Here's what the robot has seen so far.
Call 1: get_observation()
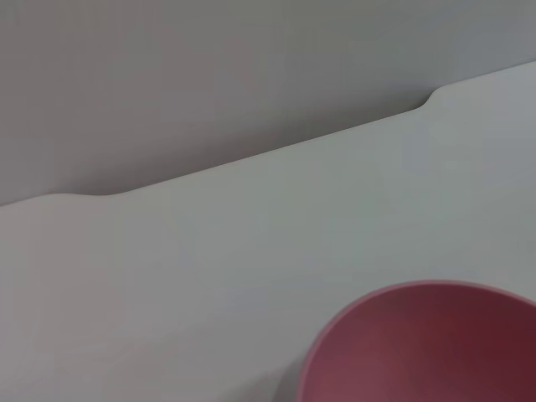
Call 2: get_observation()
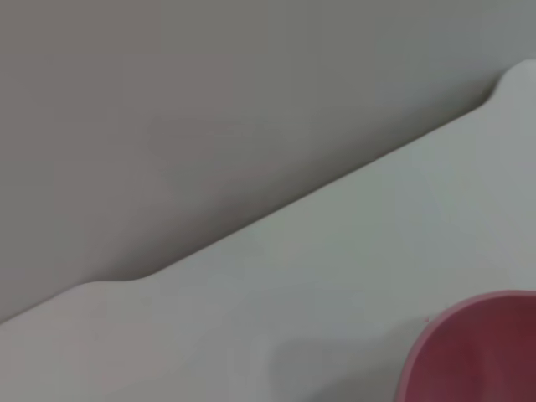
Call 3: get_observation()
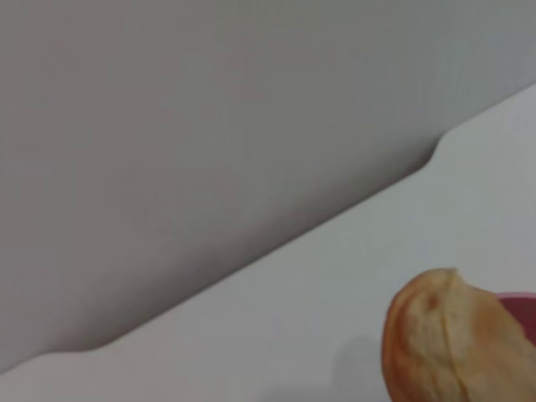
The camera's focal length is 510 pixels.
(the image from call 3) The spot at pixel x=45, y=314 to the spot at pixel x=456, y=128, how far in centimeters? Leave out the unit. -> 39.8
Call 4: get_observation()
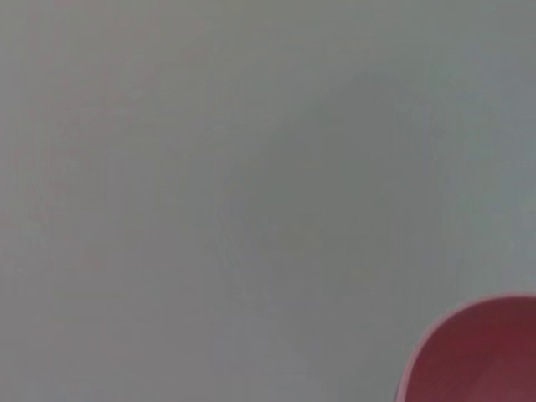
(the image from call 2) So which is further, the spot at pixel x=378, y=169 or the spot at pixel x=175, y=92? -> spot at pixel x=378, y=169
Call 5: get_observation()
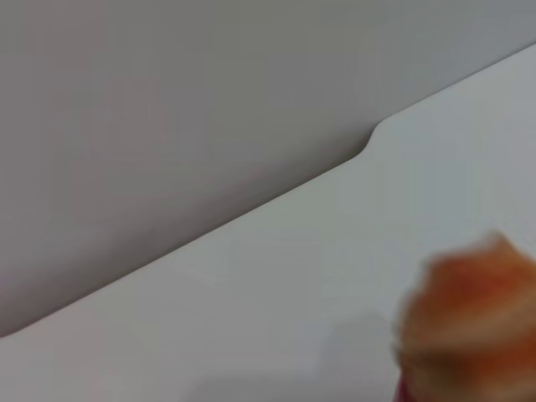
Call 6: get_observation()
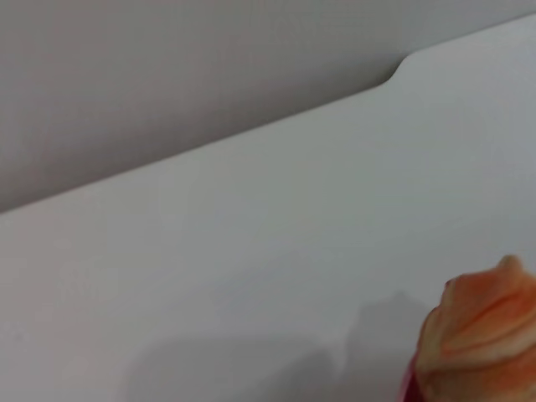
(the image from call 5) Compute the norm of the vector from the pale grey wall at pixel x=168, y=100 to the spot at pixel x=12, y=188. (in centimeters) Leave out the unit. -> 11.0
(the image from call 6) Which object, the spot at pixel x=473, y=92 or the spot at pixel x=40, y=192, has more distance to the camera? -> spot at pixel x=473, y=92
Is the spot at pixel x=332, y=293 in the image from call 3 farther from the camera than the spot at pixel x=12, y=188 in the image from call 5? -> Yes
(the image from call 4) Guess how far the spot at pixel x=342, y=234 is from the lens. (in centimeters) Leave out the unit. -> 37.5
